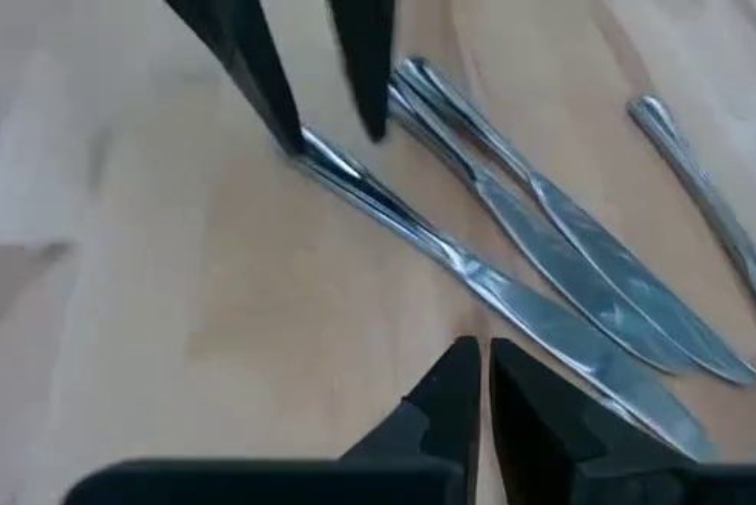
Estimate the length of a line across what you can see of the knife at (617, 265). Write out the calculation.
Physical span ≈ 21.6 cm
Edge pixels: (403, 62), (742, 384)
Span in pixels = √((742 − 403)² + (384 − 62)²) = 468 px
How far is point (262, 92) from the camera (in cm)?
14.8
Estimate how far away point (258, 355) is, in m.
0.174
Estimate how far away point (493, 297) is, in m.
0.195
